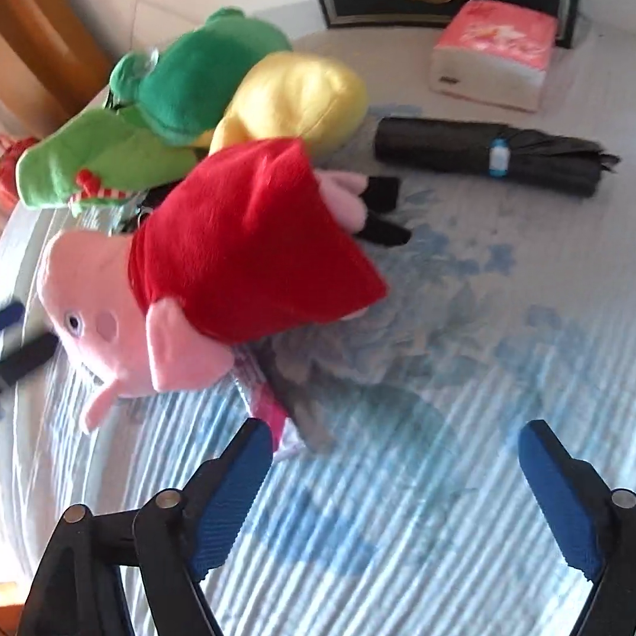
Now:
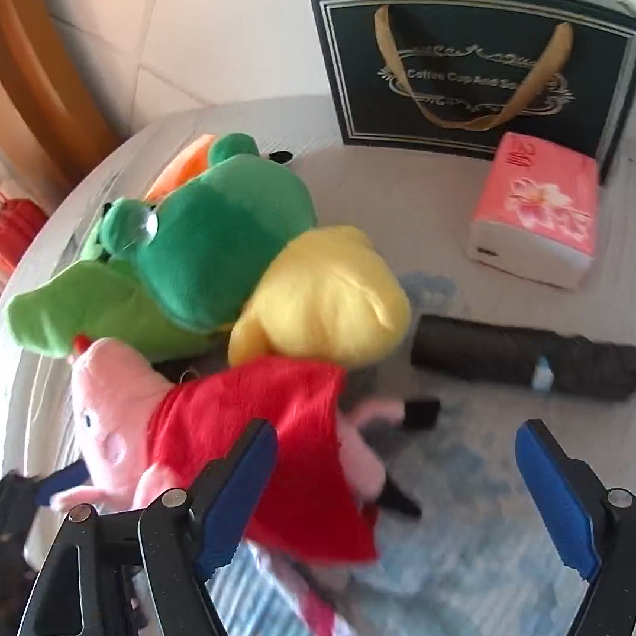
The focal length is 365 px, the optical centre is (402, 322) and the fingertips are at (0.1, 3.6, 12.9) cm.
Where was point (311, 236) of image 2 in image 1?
[285, 52]
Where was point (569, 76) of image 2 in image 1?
out of view
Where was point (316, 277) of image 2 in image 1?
[285, 68]
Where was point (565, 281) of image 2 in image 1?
[526, 104]
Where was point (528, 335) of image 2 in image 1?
[486, 130]
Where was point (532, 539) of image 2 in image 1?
[510, 325]
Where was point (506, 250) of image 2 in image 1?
[466, 77]
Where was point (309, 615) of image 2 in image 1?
[264, 418]
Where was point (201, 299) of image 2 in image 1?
[190, 105]
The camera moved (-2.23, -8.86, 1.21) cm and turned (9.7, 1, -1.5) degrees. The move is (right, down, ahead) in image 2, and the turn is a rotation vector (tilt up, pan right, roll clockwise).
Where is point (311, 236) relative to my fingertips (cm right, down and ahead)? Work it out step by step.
Match in image 1: (285, 52)
Lens distortion: too large to triangulate
Estimated depth ≈ 17.1 cm
Right of the camera ≈ -4.4 cm
Down from the camera ≈ -4.2 cm
From the fingertips = (right, down, depth) − fingertips = (-4.4, -4.2, 17.1) − (0.1, 3.6, 12.9) = (-4.5, -7.8, 4.2) cm
Between the fingers? no
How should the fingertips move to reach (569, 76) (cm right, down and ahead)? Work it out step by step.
Match in image 1: out of view, so can't triangulate
Estimated depth ≈ 20.5 cm
Right of the camera ≈ 12.5 cm
Down from the camera ≈ -18.4 cm
From the fingertips = (right, down, depth) − fingertips = (12.5, -18.4, 20.5) − (0.1, 3.6, 12.9) = (12.4, -22.0, 7.6) cm
Between the fingers? no
